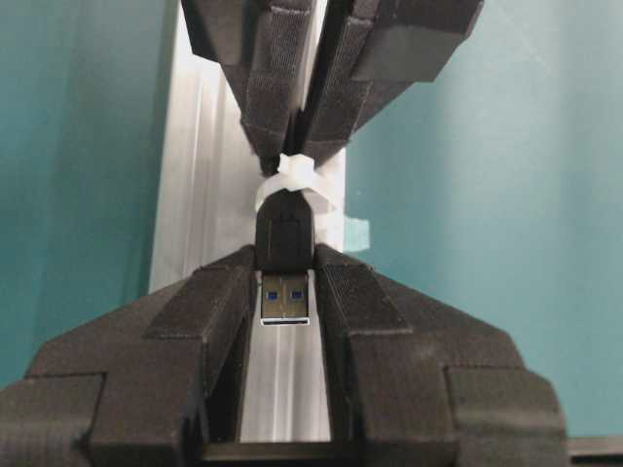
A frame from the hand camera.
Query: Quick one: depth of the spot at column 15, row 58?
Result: 9.3 inches
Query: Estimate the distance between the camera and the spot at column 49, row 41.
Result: 9.4 inches
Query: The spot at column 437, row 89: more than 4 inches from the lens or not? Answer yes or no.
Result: yes
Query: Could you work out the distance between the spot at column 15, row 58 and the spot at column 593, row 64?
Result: 9.0 inches
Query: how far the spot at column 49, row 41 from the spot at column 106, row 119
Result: 1.6 inches
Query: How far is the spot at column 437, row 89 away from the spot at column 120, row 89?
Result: 4.8 inches
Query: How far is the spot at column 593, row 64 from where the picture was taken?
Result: 9.7 inches
